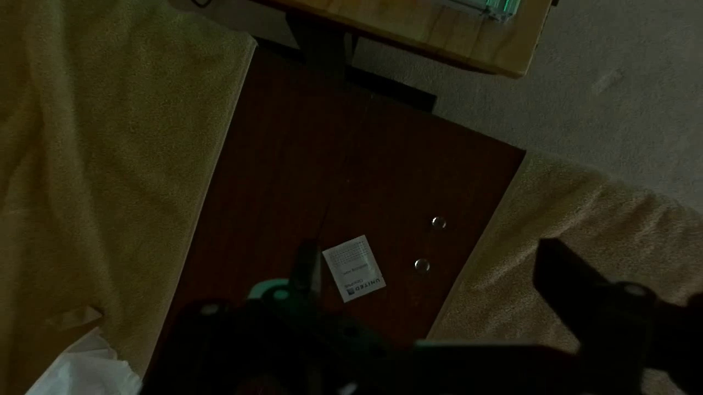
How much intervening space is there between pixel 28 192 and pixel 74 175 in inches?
2.60

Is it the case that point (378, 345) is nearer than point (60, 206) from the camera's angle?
Yes

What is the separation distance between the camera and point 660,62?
4.107 feet

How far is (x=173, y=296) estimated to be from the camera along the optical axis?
1.869ft

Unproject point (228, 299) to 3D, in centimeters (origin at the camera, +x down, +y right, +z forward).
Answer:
(14.1, -17.9, 57.2)

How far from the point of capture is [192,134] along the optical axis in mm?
534

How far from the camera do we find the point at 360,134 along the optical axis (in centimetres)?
54.2

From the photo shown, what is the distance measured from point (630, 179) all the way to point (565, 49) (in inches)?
18.59

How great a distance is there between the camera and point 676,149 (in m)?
1.294

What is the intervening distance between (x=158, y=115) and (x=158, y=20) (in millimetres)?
118

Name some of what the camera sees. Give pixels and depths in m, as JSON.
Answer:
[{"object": "small white packet", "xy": [355, 269], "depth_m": 0.562}]

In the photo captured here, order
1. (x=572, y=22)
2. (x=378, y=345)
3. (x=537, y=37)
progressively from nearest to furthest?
(x=378, y=345)
(x=537, y=37)
(x=572, y=22)

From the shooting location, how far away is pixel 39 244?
54.2 cm

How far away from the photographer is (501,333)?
1.882ft

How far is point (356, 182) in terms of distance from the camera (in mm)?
550

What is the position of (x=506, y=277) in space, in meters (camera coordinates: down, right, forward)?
(0.108, 0.211, 0.562)

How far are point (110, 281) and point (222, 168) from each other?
221mm

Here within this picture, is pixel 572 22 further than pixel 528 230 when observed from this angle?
Yes
